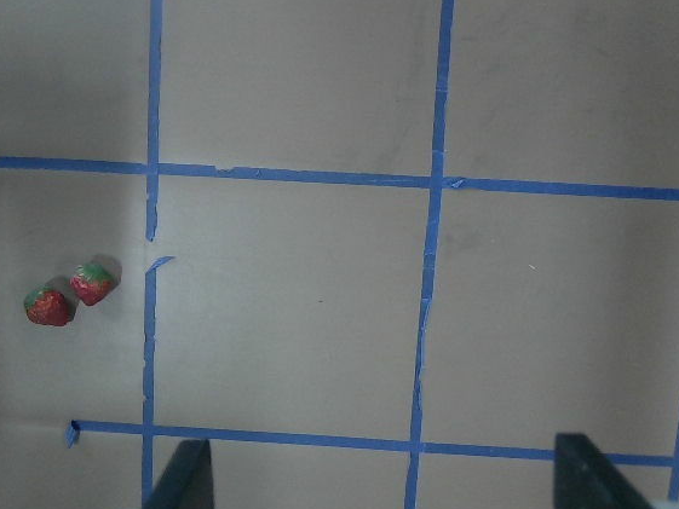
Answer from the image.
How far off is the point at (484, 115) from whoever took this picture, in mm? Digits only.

468

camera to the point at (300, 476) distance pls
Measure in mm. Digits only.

518

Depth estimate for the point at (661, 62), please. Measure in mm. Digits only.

458

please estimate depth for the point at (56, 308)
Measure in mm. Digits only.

477

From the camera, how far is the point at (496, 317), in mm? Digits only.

492

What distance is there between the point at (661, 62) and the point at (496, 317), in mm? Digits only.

250

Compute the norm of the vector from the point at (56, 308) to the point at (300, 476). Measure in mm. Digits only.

262

